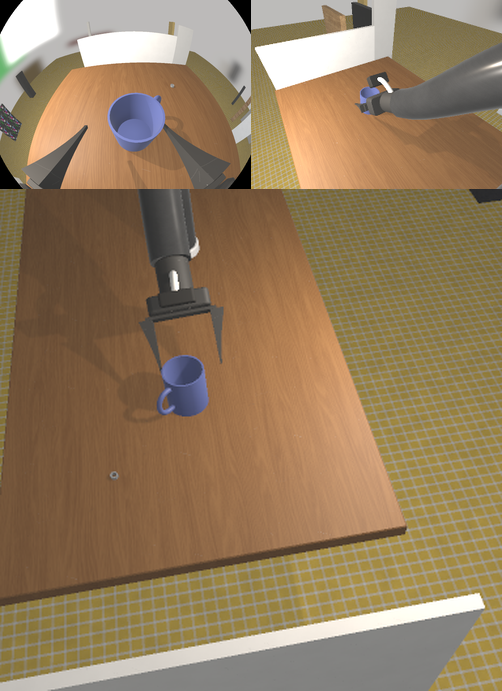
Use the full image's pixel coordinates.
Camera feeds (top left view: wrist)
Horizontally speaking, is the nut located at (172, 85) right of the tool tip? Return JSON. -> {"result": true}
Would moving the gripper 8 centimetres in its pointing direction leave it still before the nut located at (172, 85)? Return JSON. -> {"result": true}
